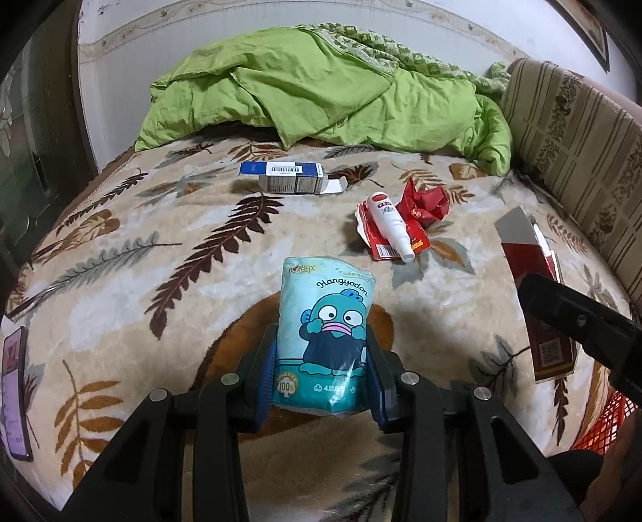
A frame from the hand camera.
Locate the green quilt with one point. (321, 88)
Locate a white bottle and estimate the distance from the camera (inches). (391, 225), 10.0 inches
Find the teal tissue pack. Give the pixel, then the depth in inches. (325, 325), 3.9 inches
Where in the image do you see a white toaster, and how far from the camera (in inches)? not in this picture
